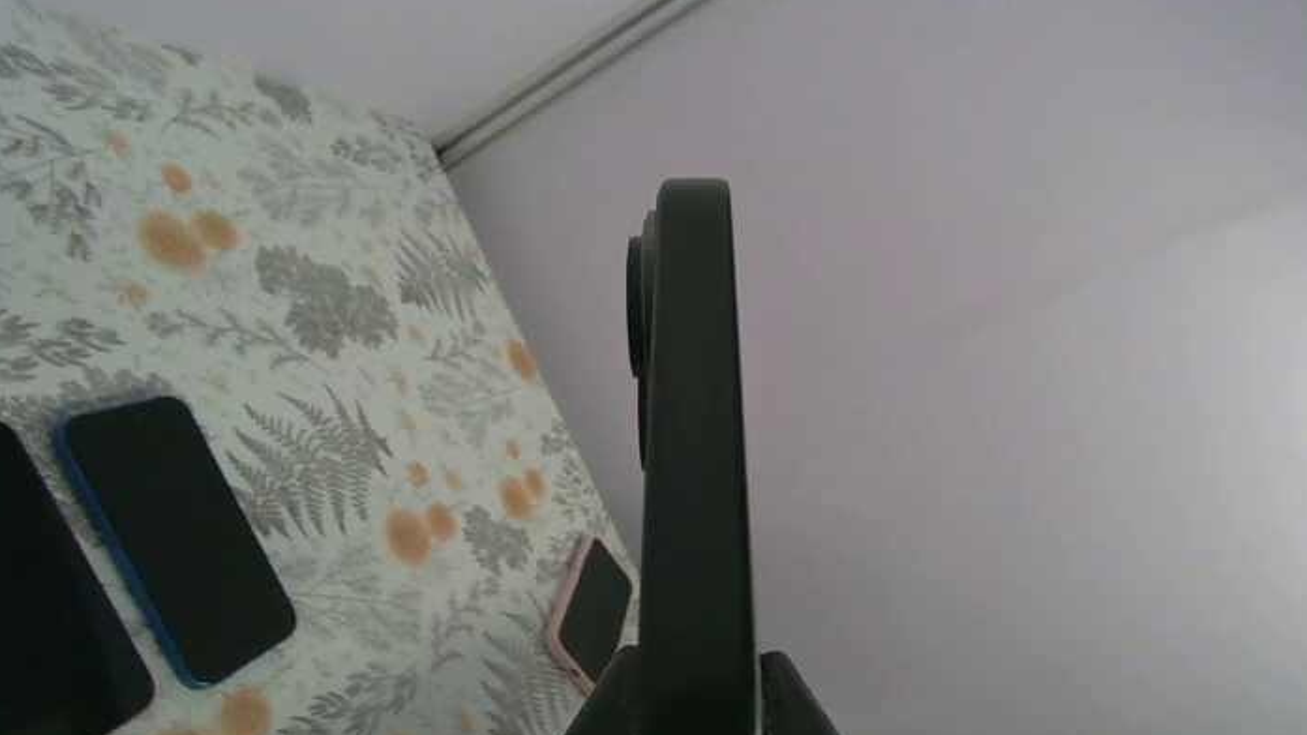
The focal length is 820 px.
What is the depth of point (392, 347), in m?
0.644
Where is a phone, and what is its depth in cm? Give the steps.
Position in the image: (147, 479)
Edges: (111, 409), (245, 663)
Size in pixels = sqrt((245 - 111)**2 + (663 - 409)**2) = 287 px
Physical size ~ 14.4 cm
Distance from the camera = focal length * physical size / size in pixels = 820 * 14.4 / 287 = 41.1 cm
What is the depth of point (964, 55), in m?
0.753
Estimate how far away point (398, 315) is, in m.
0.669
